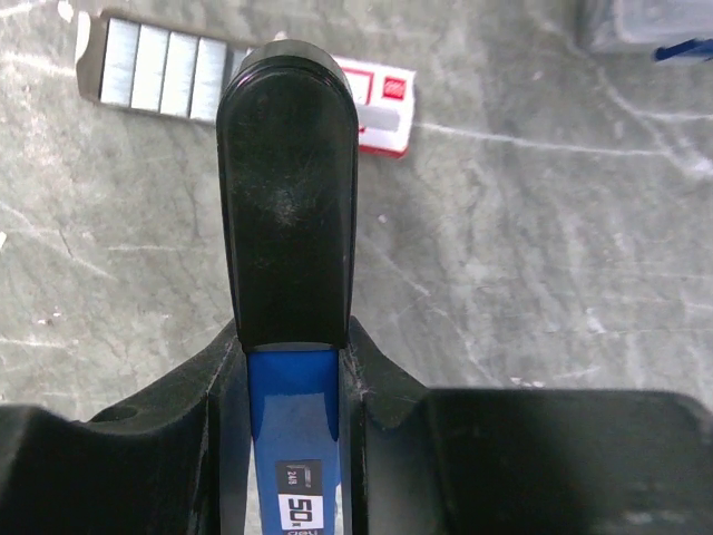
the spot at (191,514)-to-spot at (250,343) depth gap:
4.7 cm
the spot at (531,276) depth from viewpoint:
26.7 cm
lens-to-spot at (421,154) distance:
24.5 cm
farther of the spot at (408,349) and the spot at (316,112):
the spot at (408,349)
the spot at (421,154) → the spot at (250,343) length:
16.3 cm
distance camera to the spot at (577,326):
27.7 cm
real distance the spot at (316,112) to the spot at (408,349):
18.5 cm
